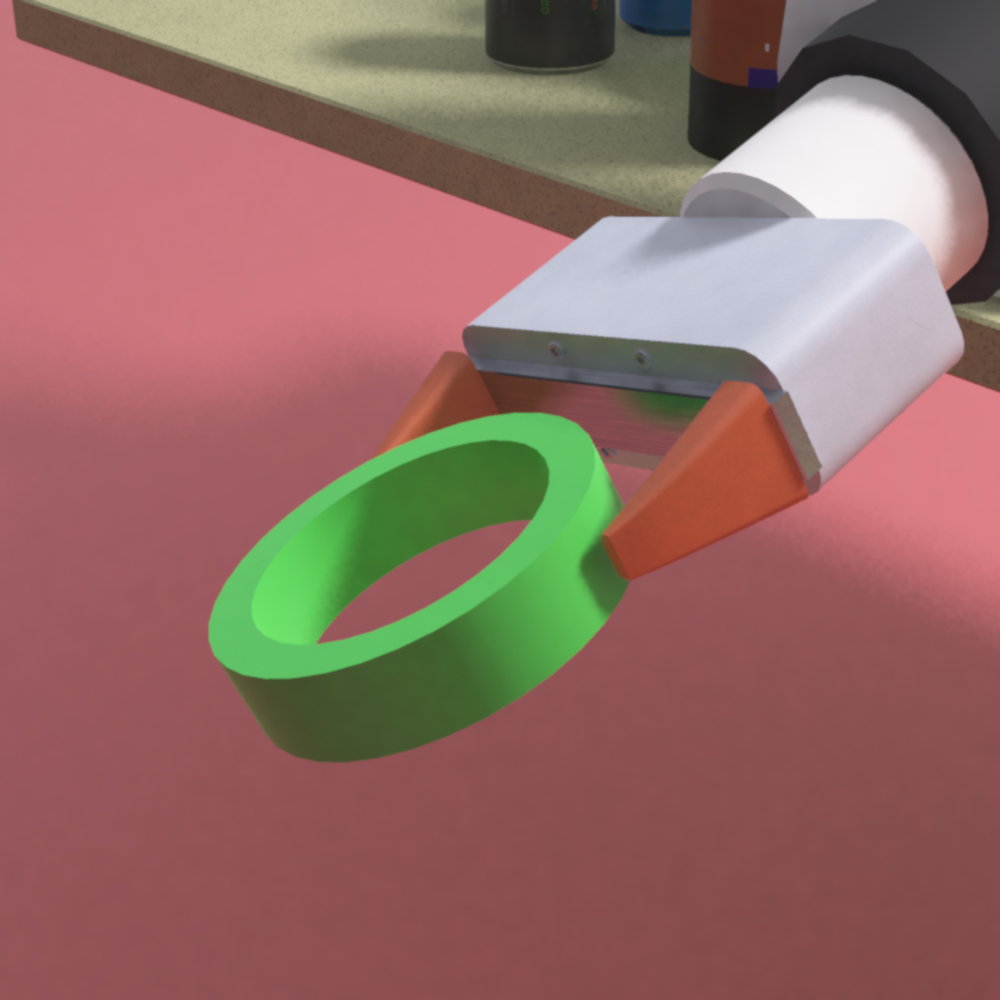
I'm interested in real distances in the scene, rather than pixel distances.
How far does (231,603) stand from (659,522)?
10.6 cm

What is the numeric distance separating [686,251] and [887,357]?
68 mm

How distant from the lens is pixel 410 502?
1.629 feet

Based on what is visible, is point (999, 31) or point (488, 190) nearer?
point (999, 31)

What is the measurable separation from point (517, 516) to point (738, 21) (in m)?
0.527

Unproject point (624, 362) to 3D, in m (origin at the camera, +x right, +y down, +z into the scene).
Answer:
(0.030, -0.033, 0.480)

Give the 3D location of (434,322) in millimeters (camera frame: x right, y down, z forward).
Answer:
(-82, -221, 2502)

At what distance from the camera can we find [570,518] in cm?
42.8

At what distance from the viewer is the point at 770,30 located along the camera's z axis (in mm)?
948

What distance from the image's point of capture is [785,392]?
436 millimetres

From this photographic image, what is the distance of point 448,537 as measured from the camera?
0.502 m

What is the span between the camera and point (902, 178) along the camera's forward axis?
1.629 ft

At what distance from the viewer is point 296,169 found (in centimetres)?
301.1

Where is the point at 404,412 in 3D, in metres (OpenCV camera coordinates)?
(-0.025, -0.023, 0.521)

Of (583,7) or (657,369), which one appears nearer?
(657,369)

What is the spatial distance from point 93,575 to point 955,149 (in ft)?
5.108

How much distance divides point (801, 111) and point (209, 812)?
121.4 cm

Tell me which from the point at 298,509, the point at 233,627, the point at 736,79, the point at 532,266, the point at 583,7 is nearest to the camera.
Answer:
the point at 233,627

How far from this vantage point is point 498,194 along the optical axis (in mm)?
1008

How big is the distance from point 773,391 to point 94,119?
2.943m

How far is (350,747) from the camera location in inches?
16.96

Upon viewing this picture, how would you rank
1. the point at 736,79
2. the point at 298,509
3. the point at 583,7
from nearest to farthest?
the point at 298,509 < the point at 736,79 < the point at 583,7

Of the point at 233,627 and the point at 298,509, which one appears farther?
the point at 298,509
